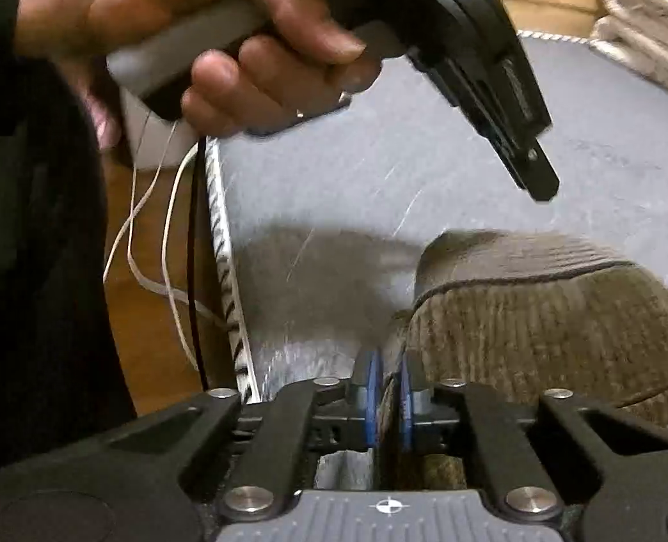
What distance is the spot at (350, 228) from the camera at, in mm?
about 374mm

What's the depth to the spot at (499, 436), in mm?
about 75mm

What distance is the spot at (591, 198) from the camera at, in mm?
about 424mm

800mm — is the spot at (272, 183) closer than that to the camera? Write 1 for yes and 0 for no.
1

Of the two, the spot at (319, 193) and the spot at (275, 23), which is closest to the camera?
the spot at (275, 23)

